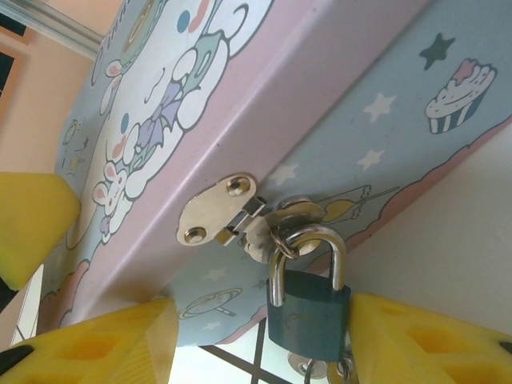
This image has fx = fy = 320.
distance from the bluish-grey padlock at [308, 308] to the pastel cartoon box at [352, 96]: 56 mm.
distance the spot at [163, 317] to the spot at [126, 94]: 69 mm.
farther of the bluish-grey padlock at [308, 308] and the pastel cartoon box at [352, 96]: The bluish-grey padlock.
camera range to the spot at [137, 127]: 86 mm.
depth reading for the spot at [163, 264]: 78 mm.
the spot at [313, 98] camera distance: 57 mm.
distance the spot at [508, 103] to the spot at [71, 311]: 131 mm.
